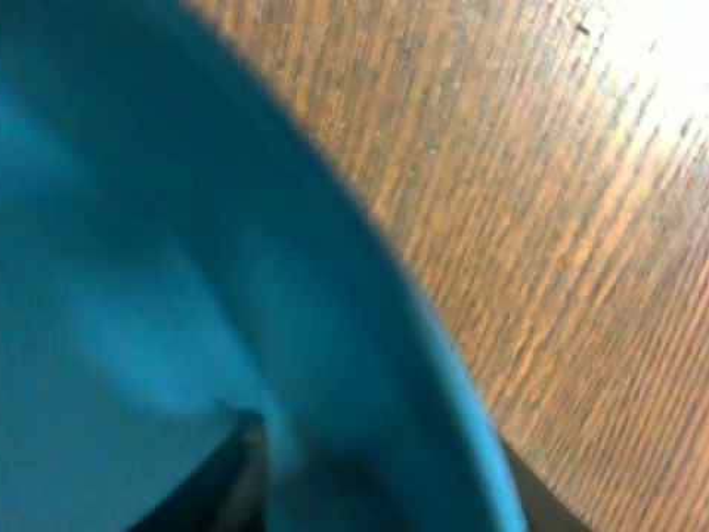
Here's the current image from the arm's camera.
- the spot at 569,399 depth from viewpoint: 98 mm
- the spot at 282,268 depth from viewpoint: 88 mm
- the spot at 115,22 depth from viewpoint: 77 mm
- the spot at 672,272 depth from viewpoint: 89 mm
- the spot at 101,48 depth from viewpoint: 77 mm
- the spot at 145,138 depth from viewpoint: 82 mm
